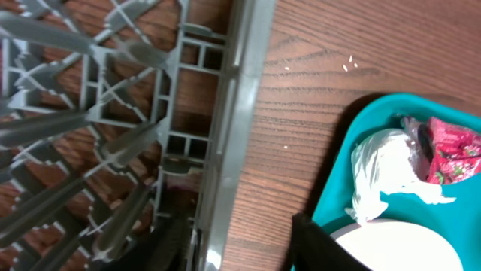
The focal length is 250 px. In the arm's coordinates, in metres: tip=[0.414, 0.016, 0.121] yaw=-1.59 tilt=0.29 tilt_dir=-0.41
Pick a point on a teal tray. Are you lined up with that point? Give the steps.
Teal tray: pixel (453, 218)
Spot straight below the gripper: (233, 198)
Offset right in the image ≈ 0.245 m
Offset up in the image ≈ -0.080 m
Image right, in the arm's axes = (cos(yaw), sin(yaw)) = (cos(-1.59), sin(-1.59)) = (-0.019, -1.000)
Image up, in the arm's axes = (-sin(yaw), cos(yaw)) = (1.000, -0.019)
Move = offset right × image right + offset up × image up = 0.245 × (-0.019, -1.000) + (-0.080) × (1.000, -0.019) = (-0.085, -0.243) m
Goal = tip + move = (0.414, 0.016) + (-0.085, -0.243) = (0.329, -0.227) m
Distance to move = √((-0.085)² + (-0.243)²) = 0.257 m
Lined up (within 0.02 m)? 0.257 ≥ 0.02, so no
